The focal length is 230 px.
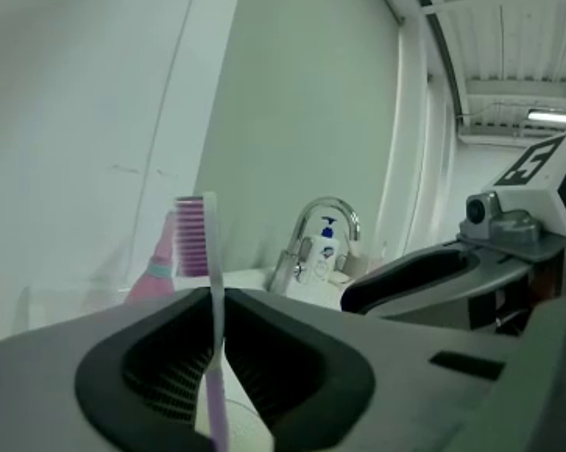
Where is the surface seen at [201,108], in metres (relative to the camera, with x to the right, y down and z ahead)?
(-0.138, -0.208, 0.363)

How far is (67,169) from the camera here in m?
0.237

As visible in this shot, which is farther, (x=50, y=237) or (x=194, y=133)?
(x=194, y=133)

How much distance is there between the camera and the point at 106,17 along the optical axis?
0.195m

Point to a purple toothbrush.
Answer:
[214,370]

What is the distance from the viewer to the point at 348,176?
1186 millimetres

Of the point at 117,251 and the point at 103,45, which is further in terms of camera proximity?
the point at 117,251

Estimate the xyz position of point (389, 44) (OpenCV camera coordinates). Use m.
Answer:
(0.827, -1.204, 1.357)

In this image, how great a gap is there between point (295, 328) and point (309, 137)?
2.884 ft

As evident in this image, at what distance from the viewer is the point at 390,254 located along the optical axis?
1686mm

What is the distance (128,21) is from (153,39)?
0.052m

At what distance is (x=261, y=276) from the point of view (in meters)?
0.630

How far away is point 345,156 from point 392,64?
38.47 inches

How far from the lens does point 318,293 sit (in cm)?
71.3

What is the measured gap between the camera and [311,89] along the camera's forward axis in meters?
0.817

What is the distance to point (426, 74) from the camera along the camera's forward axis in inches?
61.52

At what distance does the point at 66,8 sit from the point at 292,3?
78.9 centimetres

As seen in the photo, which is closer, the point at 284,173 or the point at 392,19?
the point at 284,173
